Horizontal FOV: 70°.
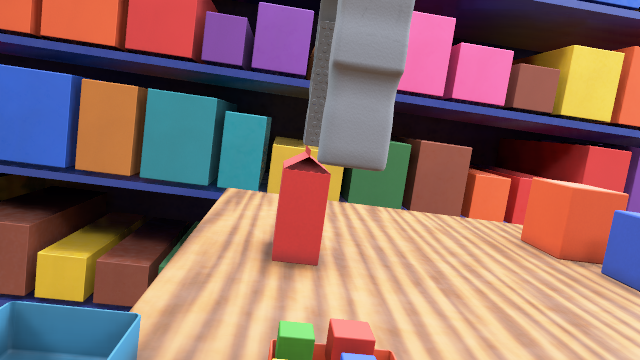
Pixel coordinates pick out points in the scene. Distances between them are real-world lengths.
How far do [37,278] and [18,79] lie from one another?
0.959 meters

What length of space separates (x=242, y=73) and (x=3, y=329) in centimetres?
183.1

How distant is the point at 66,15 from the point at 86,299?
1.399 m

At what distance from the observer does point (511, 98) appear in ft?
7.762

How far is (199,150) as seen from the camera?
88.28 inches

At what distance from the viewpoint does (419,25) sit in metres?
2.249

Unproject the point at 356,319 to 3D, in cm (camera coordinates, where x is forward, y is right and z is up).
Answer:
(72.4, 5.7, -22.0)

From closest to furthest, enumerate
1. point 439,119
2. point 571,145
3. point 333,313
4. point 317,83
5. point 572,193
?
point 317,83, point 333,313, point 572,193, point 571,145, point 439,119

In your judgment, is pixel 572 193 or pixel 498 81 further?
pixel 498 81

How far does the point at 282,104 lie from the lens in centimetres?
325.9

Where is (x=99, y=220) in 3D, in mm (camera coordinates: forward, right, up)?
(2959, -1419, -261)

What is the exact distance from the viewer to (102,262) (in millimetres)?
2276

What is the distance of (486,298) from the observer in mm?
915

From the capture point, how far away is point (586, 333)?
80.4 centimetres

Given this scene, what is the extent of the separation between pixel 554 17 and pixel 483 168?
919 millimetres

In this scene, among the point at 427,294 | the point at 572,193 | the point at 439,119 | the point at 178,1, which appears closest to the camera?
the point at 427,294

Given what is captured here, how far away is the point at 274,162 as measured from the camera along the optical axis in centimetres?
228.0

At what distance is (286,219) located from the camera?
0.949 metres

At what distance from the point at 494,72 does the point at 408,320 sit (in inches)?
74.31

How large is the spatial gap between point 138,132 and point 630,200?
259.1 centimetres

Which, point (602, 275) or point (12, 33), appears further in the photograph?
point (12, 33)

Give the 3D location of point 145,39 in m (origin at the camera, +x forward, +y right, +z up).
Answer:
(2.155, -0.818, 0.658)

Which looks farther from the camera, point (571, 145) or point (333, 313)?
point (571, 145)
